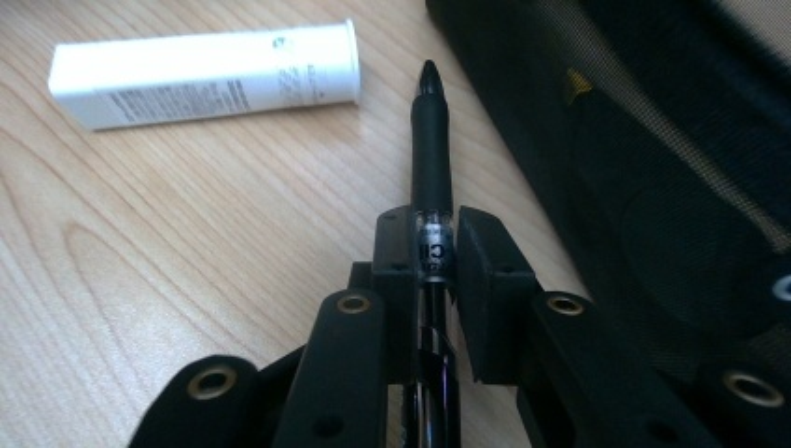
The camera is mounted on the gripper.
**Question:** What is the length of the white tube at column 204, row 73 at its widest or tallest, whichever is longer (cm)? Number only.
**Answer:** 8.8

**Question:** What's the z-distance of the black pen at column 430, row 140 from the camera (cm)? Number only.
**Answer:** 11.3

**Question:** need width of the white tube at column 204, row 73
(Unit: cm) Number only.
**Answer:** 2.6

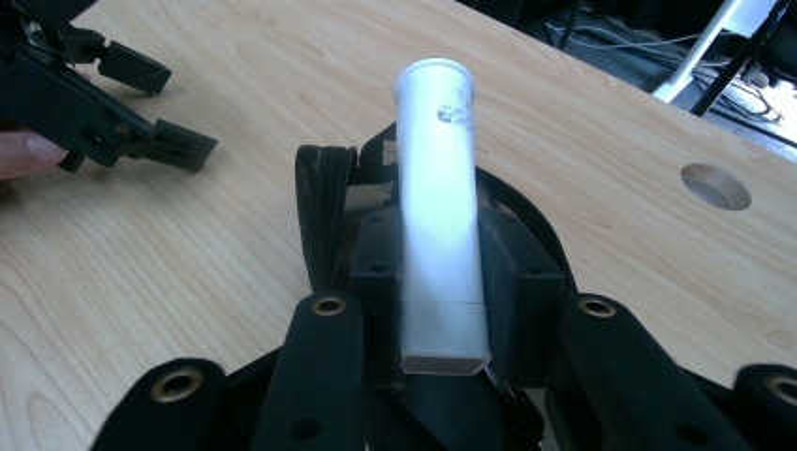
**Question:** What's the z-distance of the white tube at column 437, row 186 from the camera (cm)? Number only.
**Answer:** 11.2

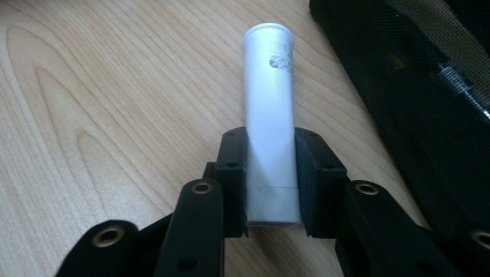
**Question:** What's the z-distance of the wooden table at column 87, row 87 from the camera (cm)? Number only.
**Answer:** 12.9

